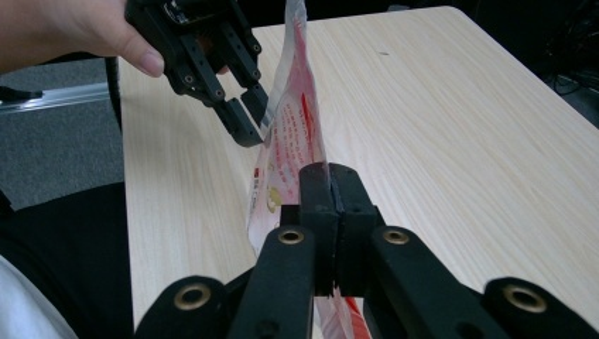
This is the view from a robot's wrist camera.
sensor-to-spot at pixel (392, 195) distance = 330 mm
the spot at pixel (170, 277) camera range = 265 mm
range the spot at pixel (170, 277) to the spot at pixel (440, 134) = 342 mm
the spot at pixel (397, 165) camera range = 352 mm
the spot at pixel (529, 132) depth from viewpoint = 403 mm
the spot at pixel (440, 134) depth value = 386 mm
